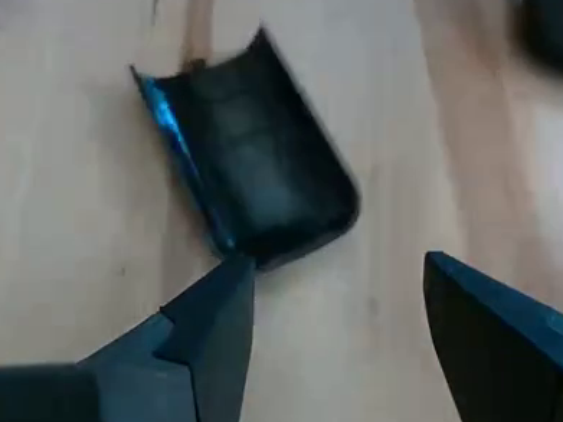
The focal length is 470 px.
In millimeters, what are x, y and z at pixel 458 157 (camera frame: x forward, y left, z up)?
(152, -59, 18)

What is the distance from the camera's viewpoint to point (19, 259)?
0.117 metres

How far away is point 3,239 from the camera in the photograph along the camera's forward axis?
11.8 centimetres

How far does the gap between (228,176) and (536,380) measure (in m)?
0.086

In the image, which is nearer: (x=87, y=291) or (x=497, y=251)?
(x=87, y=291)

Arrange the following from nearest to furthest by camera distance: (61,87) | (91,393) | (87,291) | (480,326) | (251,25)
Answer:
1. (91,393)
2. (480,326)
3. (87,291)
4. (61,87)
5. (251,25)

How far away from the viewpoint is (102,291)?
0.118m

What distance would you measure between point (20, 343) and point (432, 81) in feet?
0.483

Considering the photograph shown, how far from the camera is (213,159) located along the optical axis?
0.127 meters

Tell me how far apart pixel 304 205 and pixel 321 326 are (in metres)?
0.032

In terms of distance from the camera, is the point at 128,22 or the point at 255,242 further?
the point at 128,22

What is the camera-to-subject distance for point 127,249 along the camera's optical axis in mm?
123

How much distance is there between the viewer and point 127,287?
119 millimetres

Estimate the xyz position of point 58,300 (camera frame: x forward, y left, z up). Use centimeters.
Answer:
(11.5, 5.3, -2.1)

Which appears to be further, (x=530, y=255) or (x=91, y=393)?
(x=530, y=255)

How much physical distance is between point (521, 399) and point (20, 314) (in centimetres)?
10.6

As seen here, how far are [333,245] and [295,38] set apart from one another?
0.076 metres

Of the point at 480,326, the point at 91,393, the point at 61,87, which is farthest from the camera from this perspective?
the point at 61,87

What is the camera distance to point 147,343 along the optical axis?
6.6cm

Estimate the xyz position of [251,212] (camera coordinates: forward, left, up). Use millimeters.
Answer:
(123, 8, 0)

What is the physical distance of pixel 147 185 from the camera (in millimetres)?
130

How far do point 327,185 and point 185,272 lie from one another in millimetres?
45

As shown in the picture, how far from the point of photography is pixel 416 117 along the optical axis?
156 mm
